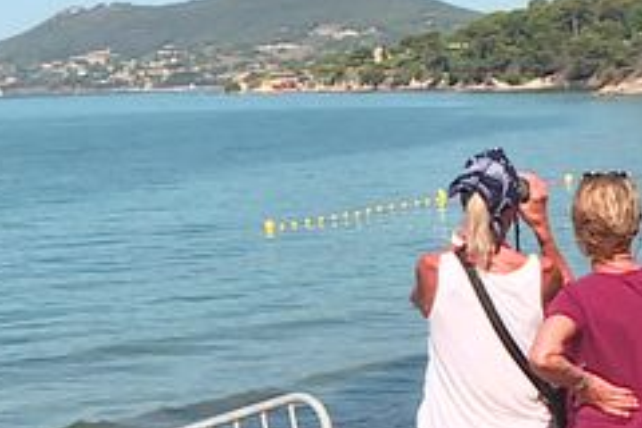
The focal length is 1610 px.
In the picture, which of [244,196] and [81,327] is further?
[244,196]

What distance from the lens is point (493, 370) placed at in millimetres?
5160

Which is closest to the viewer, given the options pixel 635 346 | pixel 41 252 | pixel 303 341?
pixel 635 346

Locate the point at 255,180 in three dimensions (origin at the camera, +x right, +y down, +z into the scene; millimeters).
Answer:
(-3196, -1616, 78673)

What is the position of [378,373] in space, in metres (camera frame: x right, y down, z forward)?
(0.88, 2.44, 24.57)

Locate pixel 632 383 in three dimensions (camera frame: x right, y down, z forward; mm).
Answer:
(965, 526, 4969)

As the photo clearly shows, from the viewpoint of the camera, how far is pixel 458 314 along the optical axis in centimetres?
518

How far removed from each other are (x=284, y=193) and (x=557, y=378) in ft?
211

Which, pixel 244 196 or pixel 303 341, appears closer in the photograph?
pixel 303 341

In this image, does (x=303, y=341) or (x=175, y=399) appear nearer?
(x=175, y=399)

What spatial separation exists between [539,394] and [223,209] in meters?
57.2

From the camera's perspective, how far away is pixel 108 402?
929 inches

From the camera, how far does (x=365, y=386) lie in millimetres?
23342

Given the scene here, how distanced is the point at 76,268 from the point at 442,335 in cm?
3805

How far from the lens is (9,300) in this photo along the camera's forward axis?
120 ft

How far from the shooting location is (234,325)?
31.7 m

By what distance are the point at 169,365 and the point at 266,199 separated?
1559 inches

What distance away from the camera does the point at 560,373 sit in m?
4.92

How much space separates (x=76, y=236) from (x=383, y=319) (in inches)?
908

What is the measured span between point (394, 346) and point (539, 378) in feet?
73.8

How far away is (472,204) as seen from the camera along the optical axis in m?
5.13

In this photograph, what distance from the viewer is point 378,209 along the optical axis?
59.6 m

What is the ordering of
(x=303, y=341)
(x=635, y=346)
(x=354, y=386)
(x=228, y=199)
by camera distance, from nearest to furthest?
(x=635, y=346) < (x=354, y=386) < (x=303, y=341) < (x=228, y=199)
